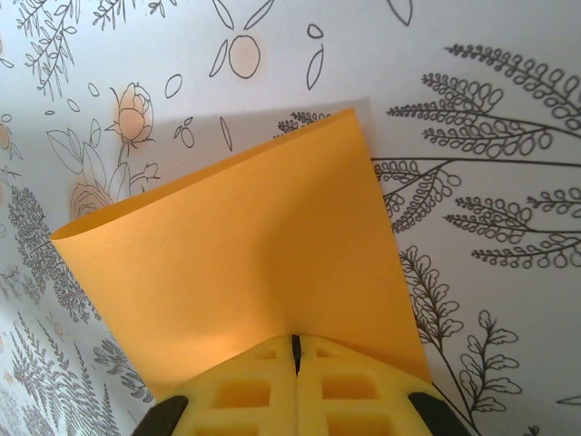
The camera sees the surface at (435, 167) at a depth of 6 centimetres.
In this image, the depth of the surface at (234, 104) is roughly 8 centimetres.
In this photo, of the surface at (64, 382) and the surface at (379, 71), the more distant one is the surface at (64, 382).
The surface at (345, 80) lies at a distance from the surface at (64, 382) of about 24 centimetres.
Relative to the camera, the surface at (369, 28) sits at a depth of 6 centimetres.
